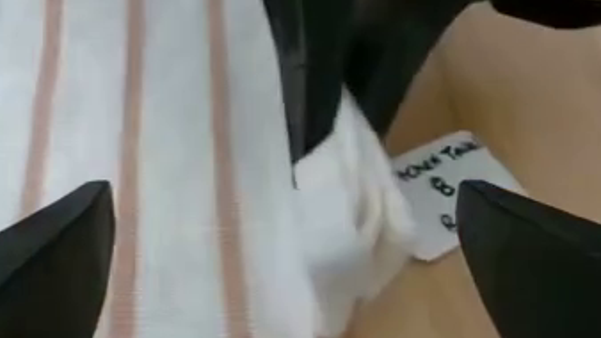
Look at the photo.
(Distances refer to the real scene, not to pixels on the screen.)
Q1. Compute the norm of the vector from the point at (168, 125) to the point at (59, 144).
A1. 4.0 cm or so.

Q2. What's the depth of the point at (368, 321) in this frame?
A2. It's 18.1 cm away.

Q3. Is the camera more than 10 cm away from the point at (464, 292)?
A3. Yep

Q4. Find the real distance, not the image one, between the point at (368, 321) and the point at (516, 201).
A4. About 9.3 cm, straight-line.

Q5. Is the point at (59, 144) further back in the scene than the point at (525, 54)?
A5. Nope

